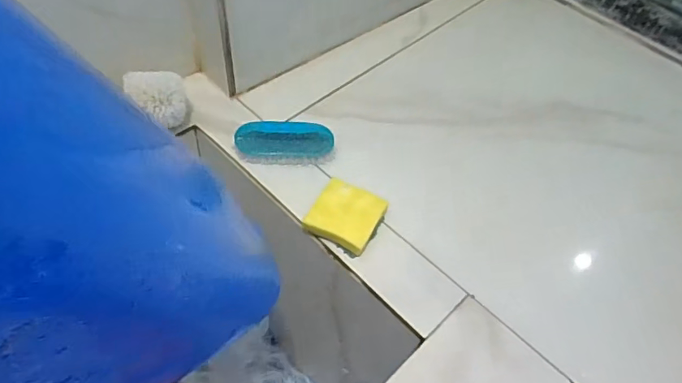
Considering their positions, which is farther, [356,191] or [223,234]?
[356,191]

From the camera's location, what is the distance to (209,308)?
0.38m

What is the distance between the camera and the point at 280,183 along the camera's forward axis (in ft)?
2.03

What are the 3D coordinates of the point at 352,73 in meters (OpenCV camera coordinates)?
(0.017, -0.173, 0.738)

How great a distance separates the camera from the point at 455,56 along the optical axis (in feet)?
2.58

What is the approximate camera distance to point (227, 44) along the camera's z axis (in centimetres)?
63.9

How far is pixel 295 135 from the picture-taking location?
0.64 m

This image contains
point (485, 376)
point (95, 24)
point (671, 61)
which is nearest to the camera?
point (485, 376)

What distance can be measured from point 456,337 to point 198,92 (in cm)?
45.7

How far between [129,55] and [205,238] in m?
0.35

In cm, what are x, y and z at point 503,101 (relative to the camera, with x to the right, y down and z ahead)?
(23.8, -13.2, 73.7)

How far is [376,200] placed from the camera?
585 millimetres

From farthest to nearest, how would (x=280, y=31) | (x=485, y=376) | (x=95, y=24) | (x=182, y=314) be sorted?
(x=280, y=31) > (x=95, y=24) > (x=485, y=376) > (x=182, y=314)

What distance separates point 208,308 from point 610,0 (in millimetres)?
850

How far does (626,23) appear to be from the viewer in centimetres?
86.6

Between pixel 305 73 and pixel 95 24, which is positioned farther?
pixel 305 73

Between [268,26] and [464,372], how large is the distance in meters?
0.49

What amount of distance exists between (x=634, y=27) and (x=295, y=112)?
24.17 inches

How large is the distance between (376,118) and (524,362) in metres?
0.35

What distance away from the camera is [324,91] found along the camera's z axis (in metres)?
0.71

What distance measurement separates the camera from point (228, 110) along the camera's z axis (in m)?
0.69

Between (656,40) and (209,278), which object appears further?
(656,40)

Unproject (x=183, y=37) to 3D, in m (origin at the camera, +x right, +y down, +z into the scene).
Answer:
(-0.206, -0.201, 0.659)
